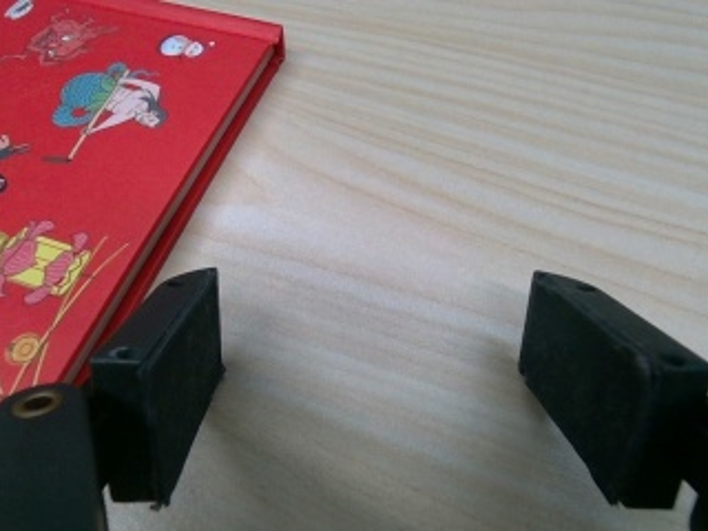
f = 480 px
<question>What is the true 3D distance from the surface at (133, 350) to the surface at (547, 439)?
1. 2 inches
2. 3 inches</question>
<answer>2.</answer>
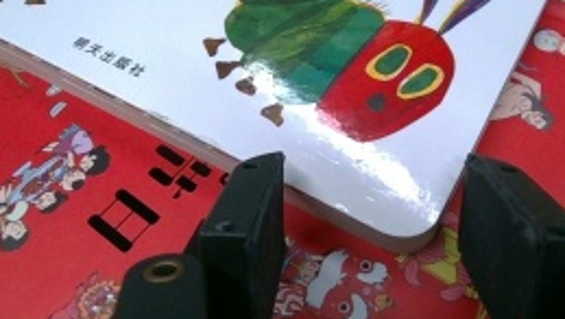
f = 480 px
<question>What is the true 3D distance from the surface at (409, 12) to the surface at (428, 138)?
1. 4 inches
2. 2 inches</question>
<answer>2.</answer>
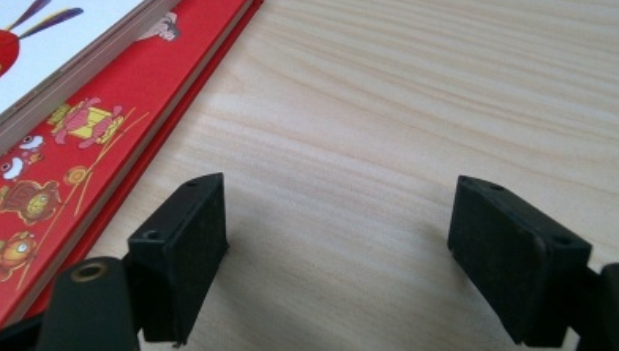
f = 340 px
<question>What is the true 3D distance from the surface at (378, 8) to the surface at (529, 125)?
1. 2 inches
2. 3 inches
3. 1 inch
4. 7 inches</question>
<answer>2.</answer>
